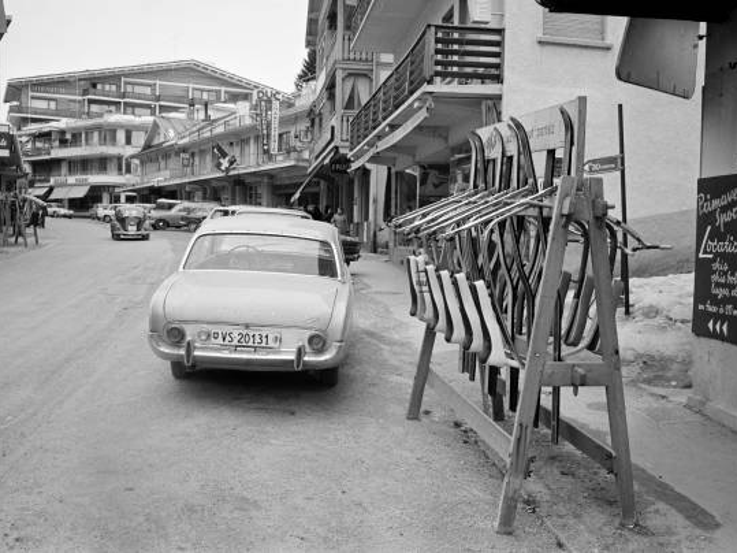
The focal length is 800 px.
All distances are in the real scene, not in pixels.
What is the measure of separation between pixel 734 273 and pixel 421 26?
58.3 feet

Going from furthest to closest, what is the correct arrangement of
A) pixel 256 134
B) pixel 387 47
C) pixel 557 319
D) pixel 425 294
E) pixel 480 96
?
1. pixel 256 134
2. pixel 387 47
3. pixel 480 96
4. pixel 425 294
5. pixel 557 319

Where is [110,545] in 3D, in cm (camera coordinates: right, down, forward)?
(-119, 124, 374)

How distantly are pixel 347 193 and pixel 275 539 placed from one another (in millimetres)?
34251

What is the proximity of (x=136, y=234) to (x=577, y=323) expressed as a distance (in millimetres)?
30655

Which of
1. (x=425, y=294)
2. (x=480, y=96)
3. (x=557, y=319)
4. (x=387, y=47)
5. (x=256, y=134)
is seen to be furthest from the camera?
(x=256, y=134)

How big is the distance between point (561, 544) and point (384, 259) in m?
21.3

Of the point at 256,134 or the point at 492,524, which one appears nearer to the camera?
the point at 492,524

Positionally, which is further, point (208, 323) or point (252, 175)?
point (252, 175)

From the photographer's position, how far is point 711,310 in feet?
19.9

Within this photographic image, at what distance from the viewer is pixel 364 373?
25.9 ft

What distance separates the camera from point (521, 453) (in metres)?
3.90

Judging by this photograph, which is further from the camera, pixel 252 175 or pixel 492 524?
pixel 252 175

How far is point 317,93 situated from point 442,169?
61.0 ft

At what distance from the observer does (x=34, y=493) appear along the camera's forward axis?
14.3ft

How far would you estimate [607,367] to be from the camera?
409cm

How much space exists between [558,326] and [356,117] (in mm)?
21905

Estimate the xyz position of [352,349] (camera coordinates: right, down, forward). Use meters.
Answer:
(-0.19, 0.83, 9.16)

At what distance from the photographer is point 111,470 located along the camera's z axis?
4773 millimetres

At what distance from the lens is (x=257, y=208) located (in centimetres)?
1310

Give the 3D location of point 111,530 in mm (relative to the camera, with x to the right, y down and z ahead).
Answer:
(-1240, 1224, 3900)

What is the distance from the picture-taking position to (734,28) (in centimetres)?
591

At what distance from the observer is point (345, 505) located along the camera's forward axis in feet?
14.2
